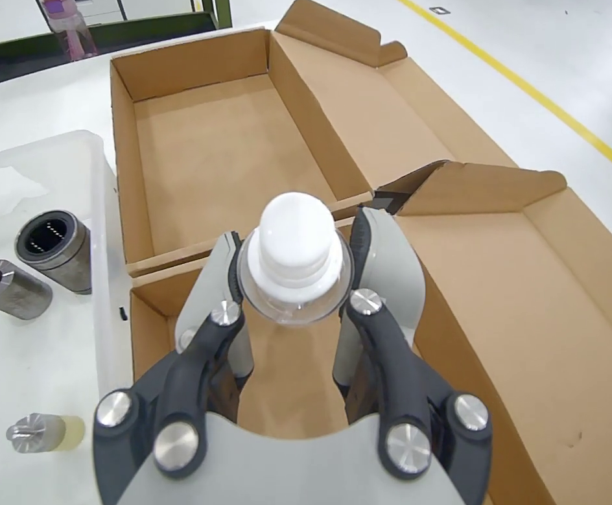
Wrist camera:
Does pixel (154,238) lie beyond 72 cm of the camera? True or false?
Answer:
False.
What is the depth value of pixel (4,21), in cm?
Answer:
180.8 cm.
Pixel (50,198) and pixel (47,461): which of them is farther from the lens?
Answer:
Pixel (50,198).
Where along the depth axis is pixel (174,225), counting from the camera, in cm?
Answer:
32.9 cm.
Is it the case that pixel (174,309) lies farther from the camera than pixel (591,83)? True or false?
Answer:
False.
